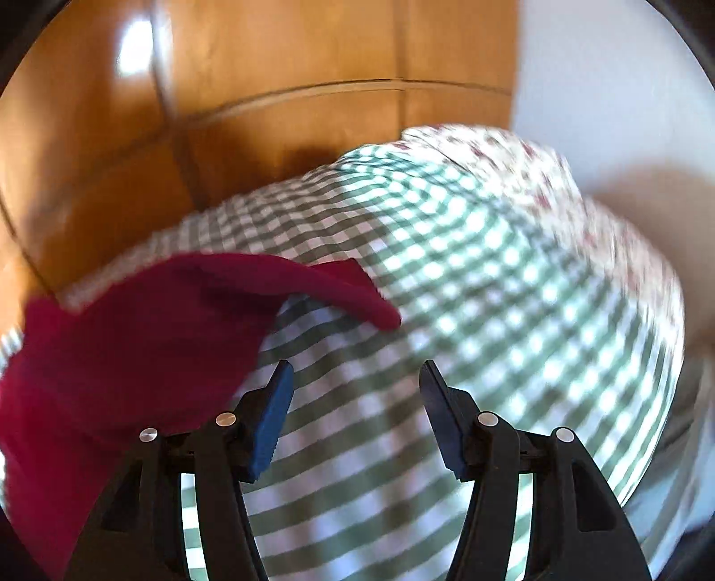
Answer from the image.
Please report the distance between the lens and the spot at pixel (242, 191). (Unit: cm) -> 42.4
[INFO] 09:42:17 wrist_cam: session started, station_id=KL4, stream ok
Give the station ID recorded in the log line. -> KL4
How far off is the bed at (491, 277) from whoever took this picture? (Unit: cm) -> 24.4
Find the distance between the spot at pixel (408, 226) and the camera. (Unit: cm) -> 29.5
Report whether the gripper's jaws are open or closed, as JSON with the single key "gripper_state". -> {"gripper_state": "open"}
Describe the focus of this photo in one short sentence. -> The photo is somewhat soft, with noticeable blur towards the edges.
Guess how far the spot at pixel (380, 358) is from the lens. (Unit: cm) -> 18.9
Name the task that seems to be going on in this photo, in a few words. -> Handling cloth on a bed
